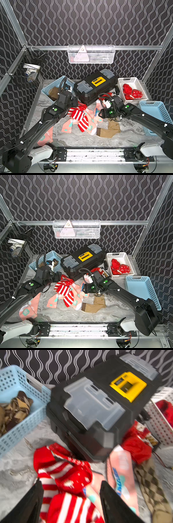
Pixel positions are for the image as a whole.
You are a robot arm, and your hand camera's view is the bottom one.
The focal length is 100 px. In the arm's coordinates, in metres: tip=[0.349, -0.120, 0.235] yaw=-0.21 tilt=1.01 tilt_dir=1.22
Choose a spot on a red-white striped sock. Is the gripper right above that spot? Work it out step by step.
Red-white striped sock: at (70, 507)
Spot straight below the gripper: (57, 490)
Error right in the image ≈ 0.029 m
Error up in the image ≈ -0.031 m
Image right, in the arm's axes = (cos(yaw), sin(yaw)) = (cos(-0.21), sin(-0.21)) = (0.978, -0.208)
Image up, in the arm's axes = (-sin(yaw), cos(yaw)) = (0.208, 0.978)
Move = error right · image right + error up · image up = 0.029 · (0.978, -0.208) + (-0.031) · (0.208, 0.978) = (0.022, -0.036) m
Goal = tip + move = (0.349, -0.120) + (0.022, -0.036) = (0.371, -0.156) m
Distance to move = √(0.022² + (-0.036)²) = 0.042 m
Lined up (within 0.02 m)? 0.042 ≥ 0.02, so no
